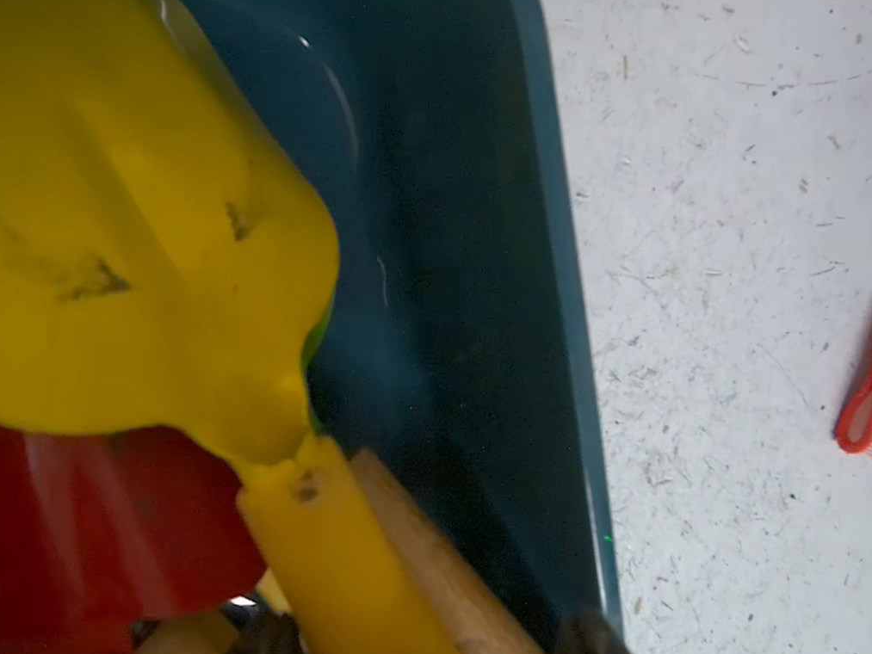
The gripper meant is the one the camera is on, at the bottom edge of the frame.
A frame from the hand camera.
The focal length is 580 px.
the yellow shovel located at (x=84, y=231) offset from fingertips along pointing direction - 2 centimeters
fingertip-to-yellow shovel located at (x=84, y=231) lateral offset - 5 centimeters left
